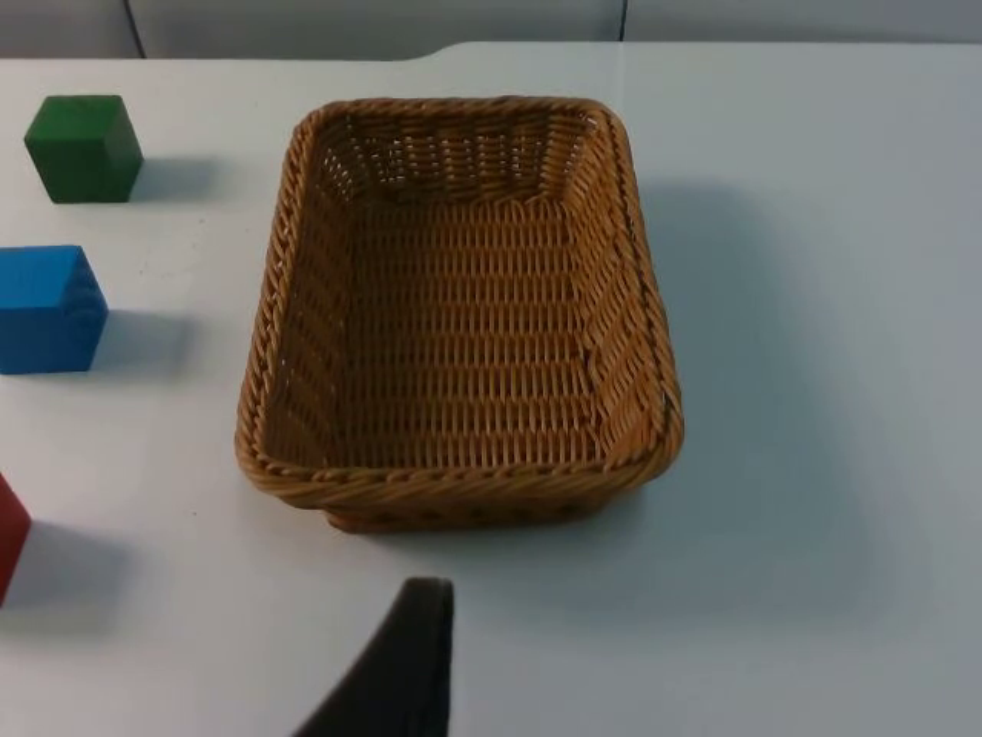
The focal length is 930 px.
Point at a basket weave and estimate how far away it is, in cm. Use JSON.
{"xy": [462, 367], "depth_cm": 51.5}
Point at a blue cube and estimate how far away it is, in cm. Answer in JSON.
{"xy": [52, 303], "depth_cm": 48.7}
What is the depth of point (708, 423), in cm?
49.4
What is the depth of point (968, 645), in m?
0.41
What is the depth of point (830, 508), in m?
0.46
